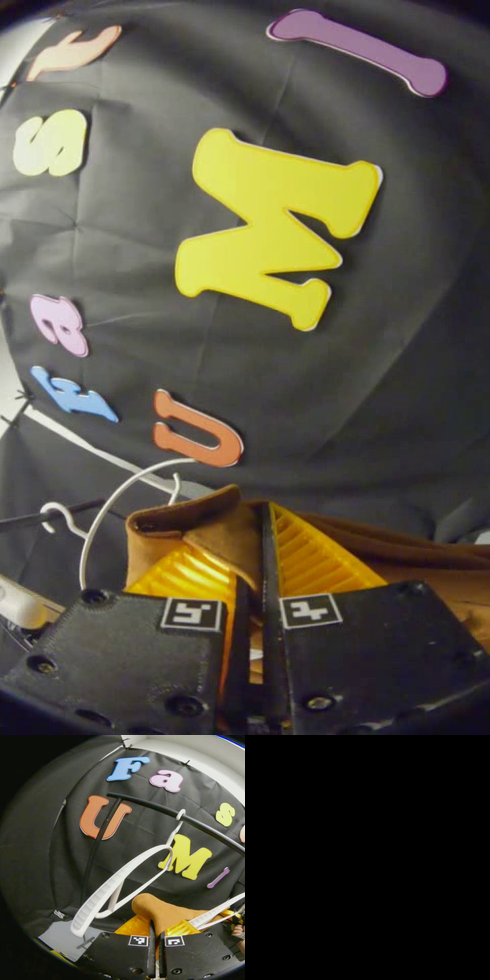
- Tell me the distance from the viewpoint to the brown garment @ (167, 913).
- 3.7 inches
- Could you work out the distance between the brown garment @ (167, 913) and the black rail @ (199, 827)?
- 6.6 inches
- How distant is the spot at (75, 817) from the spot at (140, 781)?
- 18.1 inches
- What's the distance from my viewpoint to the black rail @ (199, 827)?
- 5.9 inches
